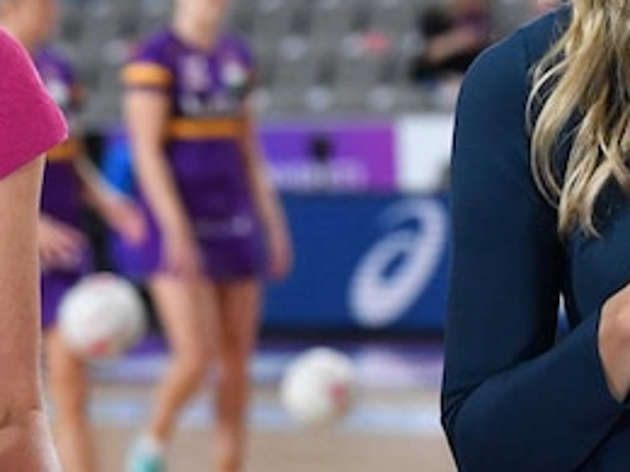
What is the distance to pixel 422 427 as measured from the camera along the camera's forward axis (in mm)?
13282

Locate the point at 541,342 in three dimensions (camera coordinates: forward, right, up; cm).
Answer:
(306, 23, -11)

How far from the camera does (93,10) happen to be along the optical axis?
20.9 m

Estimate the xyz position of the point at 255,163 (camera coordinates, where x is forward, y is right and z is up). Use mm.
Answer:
(10895, -214, 262)

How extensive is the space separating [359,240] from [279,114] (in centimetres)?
152

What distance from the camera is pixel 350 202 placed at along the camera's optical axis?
17314 mm

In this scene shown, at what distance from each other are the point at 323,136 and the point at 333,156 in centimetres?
14

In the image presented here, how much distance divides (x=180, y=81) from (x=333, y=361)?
152 cm

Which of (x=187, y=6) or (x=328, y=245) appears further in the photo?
(x=328, y=245)

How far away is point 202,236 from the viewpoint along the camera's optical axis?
10.6 meters

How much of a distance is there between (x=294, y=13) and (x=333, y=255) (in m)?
3.04

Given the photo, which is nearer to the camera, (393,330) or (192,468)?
(192,468)

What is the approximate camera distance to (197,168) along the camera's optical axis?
1075 centimetres

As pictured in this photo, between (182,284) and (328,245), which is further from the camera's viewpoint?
(328,245)

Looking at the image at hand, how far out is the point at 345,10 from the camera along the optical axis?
64.9ft

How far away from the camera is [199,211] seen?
35.0ft

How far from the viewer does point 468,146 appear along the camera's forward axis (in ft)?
10.1

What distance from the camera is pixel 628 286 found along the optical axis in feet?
9.36

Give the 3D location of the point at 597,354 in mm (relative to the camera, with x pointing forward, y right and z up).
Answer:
(2869, 266, -112)

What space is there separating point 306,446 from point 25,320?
32.0ft

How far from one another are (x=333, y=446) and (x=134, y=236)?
2.31 m
